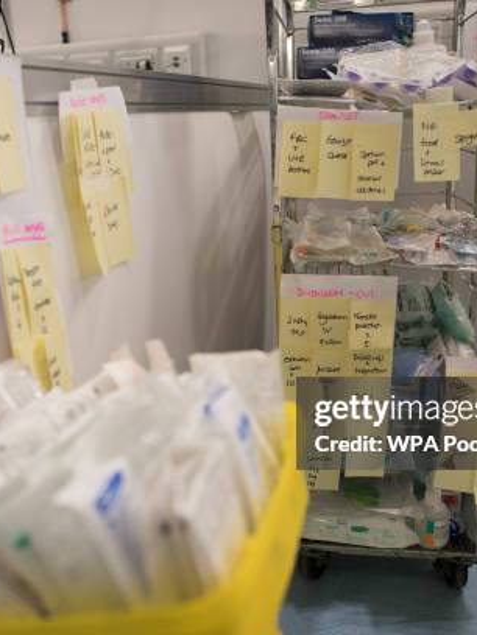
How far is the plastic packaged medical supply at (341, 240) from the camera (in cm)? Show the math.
Endpoints: (290, 254), (396, 255)
Real size: about 22.0 cm
Size in the image = sqrt((396 - 290)^2 + (255 - 254)^2) = 106 px
Focal length: about 630 px
Distance = focal length * real size / size in the image = 630 * 22.0 / 106 = 130.8 cm
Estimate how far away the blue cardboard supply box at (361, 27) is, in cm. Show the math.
Endpoints: (307, 28), (414, 28)
Real size: about 25.8 cm
Size in the image = 414 - 307 = 107 px
Distance = focal length * real size / size in the image = 630 * 25.8 / 107 = 151.9 cm
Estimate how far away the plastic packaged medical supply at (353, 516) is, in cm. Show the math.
Endpoints: (305, 521), (418, 536)
Real size: about 26.4 cm
Size in the image = sqrt((418 - 305)^2 + (536 - 521)^2) = 114 px
Distance = focal length * real size / size in the image = 630 * 26.4 / 114 = 145.9 cm
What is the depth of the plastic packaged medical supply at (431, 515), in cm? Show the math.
Endpoints: (435, 488), (431, 549)
Real size: about 13.7 cm
Size in the image = sqrt((435 - 431)^2 + (549 - 488)^2) = 61 px
Distance = focal length * real size / size in the image = 630 * 13.7 / 61 = 141.5 cm
